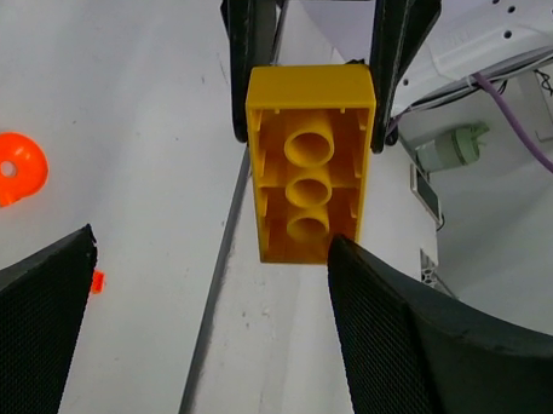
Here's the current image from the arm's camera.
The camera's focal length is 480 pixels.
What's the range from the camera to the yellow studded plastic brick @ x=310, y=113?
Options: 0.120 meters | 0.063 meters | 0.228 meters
0.120 meters
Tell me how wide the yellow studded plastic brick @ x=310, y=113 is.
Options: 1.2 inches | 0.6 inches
1.2 inches
